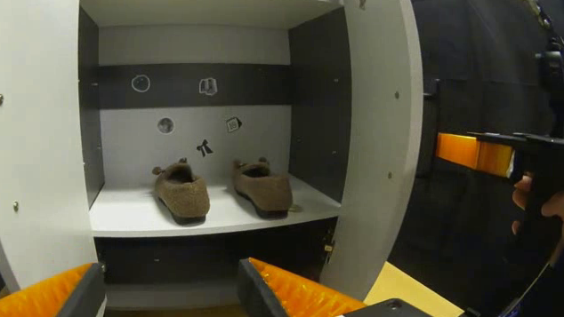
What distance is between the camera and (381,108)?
0.452 m

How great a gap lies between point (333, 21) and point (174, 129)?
0.470 meters

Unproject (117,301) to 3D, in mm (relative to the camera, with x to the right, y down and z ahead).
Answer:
(-284, 338, 431)

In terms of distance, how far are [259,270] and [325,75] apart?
1.768 ft

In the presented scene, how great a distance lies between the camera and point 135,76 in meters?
0.578

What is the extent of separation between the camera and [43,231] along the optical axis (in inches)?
7.62

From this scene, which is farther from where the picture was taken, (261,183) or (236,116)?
(236,116)

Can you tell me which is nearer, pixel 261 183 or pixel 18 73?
pixel 18 73

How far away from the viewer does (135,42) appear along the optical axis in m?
0.556

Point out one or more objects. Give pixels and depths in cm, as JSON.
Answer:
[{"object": "shoe cabinet", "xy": [204, 4], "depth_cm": 46.8}]

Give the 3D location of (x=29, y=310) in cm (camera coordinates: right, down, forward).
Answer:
(-8.8, 7.6, 6.4)

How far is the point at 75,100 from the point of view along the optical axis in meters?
0.306

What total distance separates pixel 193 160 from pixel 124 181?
18.8 cm

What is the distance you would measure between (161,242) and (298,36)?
0.705 metres

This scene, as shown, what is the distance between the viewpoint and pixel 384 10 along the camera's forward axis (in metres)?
0.389

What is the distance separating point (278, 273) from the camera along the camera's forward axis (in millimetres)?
138

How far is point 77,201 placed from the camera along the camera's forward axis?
1.036ft

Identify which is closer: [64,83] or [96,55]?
[64,83]
